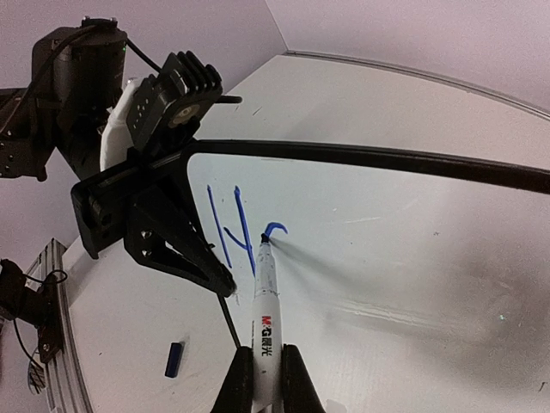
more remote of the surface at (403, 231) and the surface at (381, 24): the surface at (381, 24)
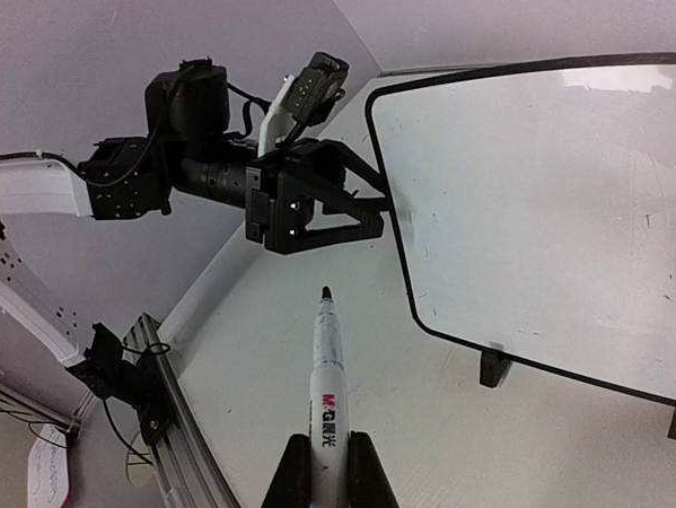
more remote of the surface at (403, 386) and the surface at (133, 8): the surface at (133, 8)
